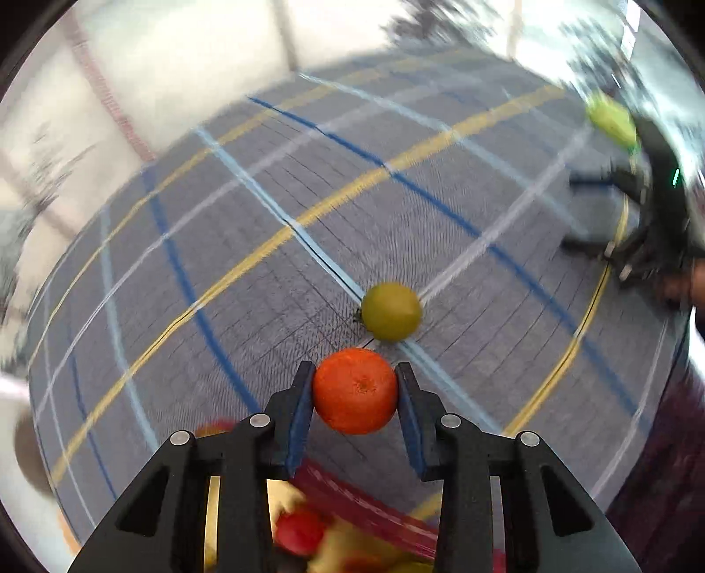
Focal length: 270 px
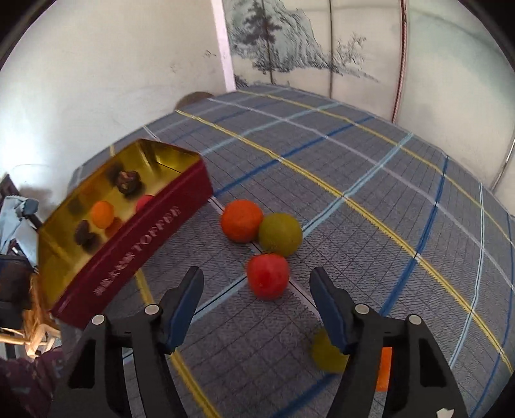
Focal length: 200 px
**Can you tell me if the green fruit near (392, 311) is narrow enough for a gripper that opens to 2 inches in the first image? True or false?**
true

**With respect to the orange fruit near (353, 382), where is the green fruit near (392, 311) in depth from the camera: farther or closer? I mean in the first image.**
farther

